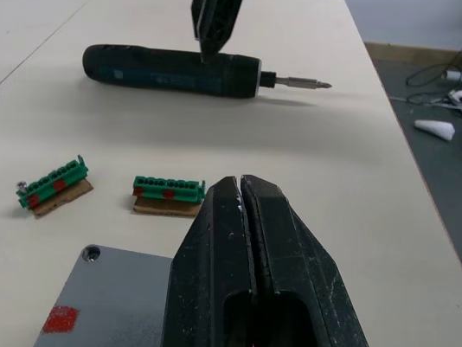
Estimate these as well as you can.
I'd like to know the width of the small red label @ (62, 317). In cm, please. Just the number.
1.1

